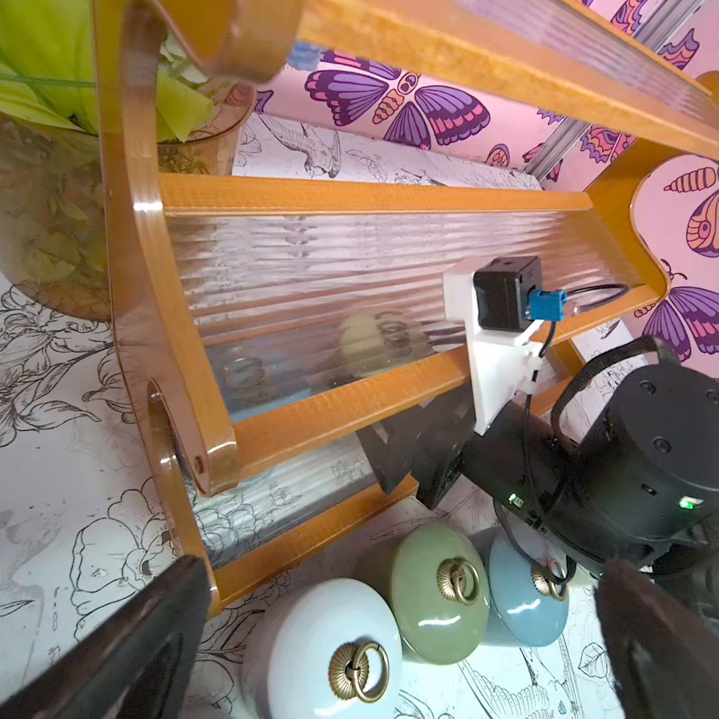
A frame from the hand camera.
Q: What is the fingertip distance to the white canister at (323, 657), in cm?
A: approx. 15.0 centimetres
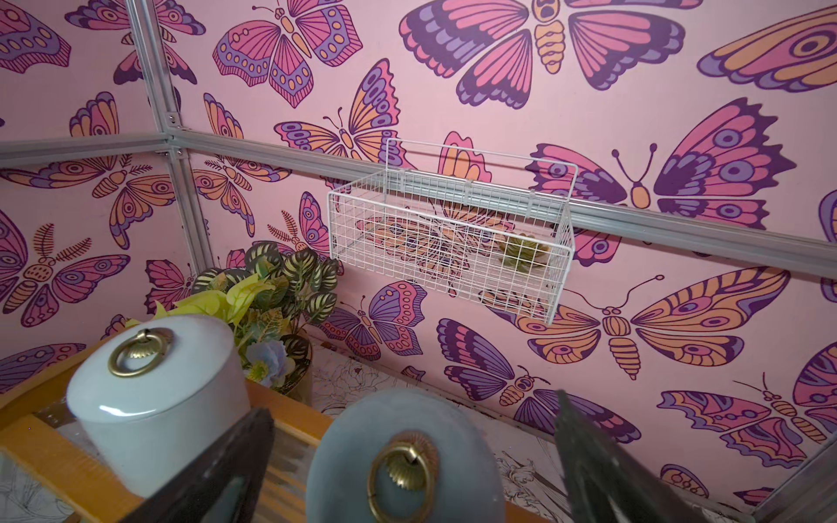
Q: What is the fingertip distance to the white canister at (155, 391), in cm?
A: approx. 14.2 centimetres
